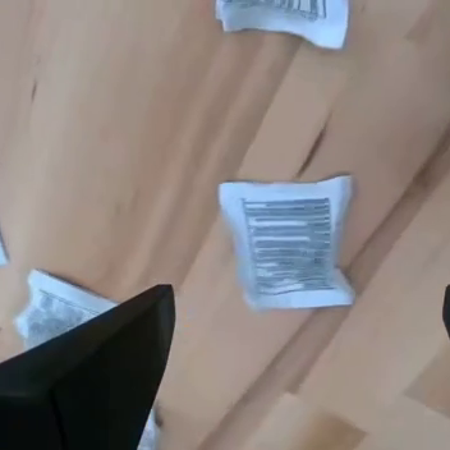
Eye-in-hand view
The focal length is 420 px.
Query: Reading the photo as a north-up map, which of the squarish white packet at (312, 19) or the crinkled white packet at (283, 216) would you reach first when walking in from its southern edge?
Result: the crinkled white packet
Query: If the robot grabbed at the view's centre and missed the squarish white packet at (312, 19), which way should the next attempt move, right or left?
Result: right
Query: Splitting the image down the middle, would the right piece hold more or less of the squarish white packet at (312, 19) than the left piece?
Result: more
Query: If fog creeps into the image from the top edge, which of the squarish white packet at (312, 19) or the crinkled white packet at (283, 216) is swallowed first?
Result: the squarish white packet
